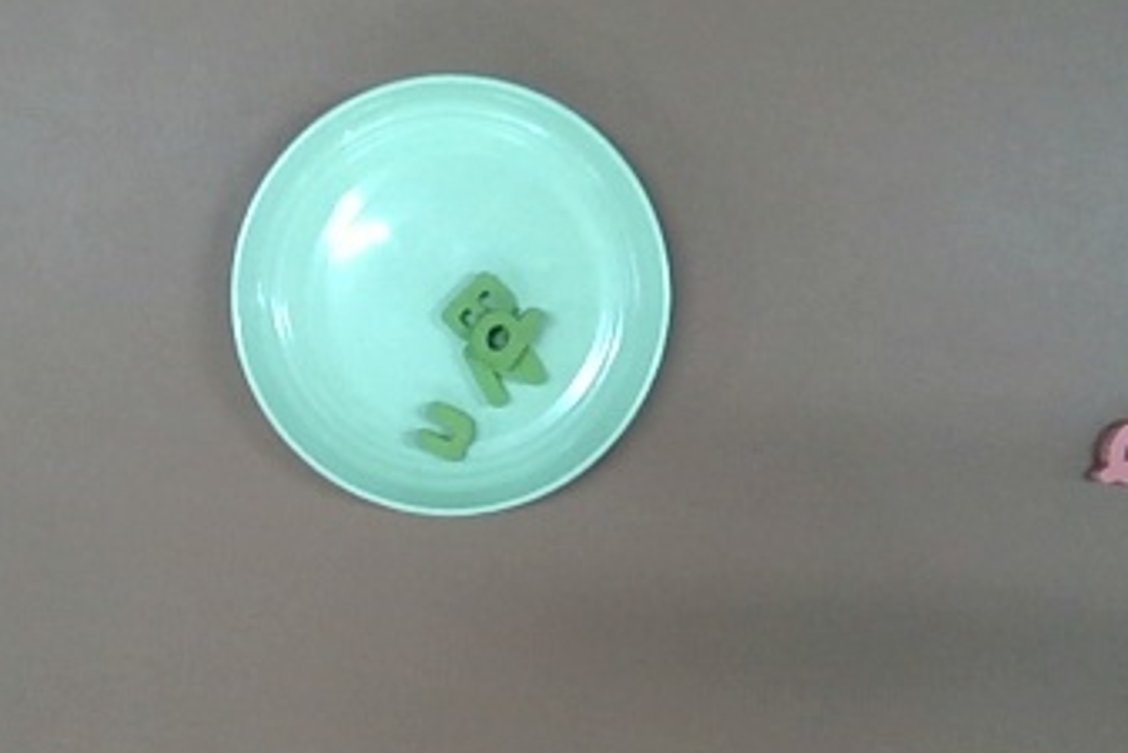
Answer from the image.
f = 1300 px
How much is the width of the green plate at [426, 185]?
7.8 in
